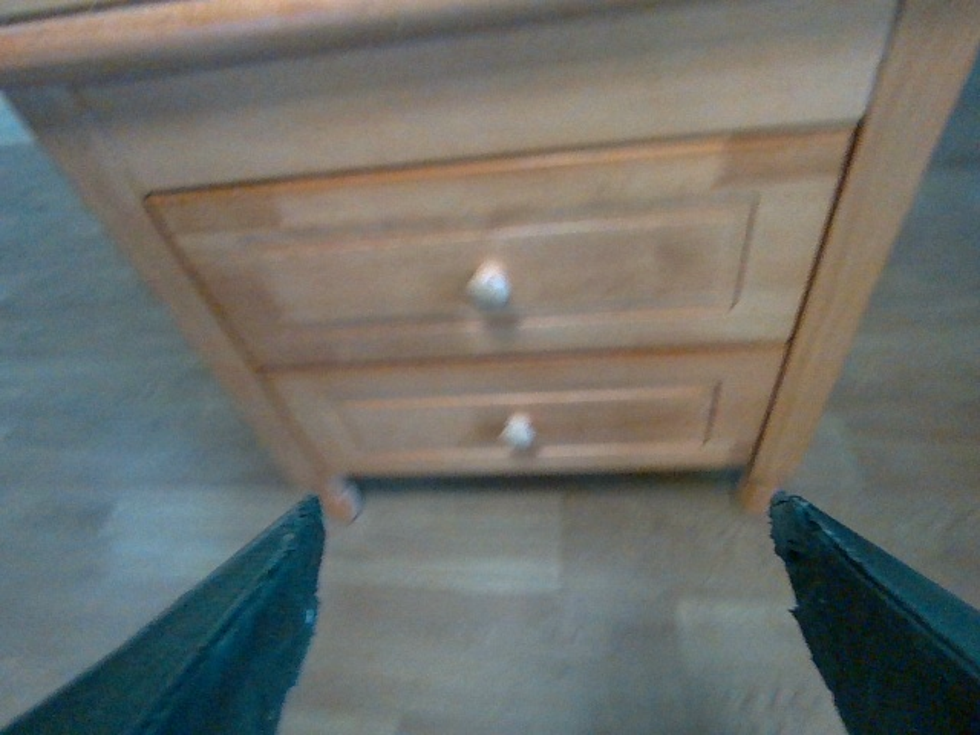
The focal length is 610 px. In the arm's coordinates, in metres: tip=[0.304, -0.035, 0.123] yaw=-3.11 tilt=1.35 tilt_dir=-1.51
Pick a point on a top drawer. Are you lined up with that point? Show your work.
Top drawer: pixel (492, 277)
Spot straight below the gripper: below the picture
Error right in the picture ~ -0.024 m
Error up in the picture ~ 0.238 m
Picture right, in the arm's axes = (cos(yaw), sin(yaw)) = (cos(-3.11), sin(-3.11)) = (-1.000, -0.032)
Picture up, in the arm's axes = (-sin(yaw), cos(yaw)) = (0.032, -1.000)
Move = error right * picture right + error up * picture up = -0.024 * (-1.000, -0.032) + 0.238 * (0.032, -1.000) = (0.032, -0.237) m
Goal = tip + move = (0.304, -0.035) + (0.032, -0.237) = (0.336, -0.272) m
Distance to move = sqrt(0.032**2 + (-0.237)**2) = 0.239 m
Lined up (within 0.02 m)? 0.239 >= 0.02, so no
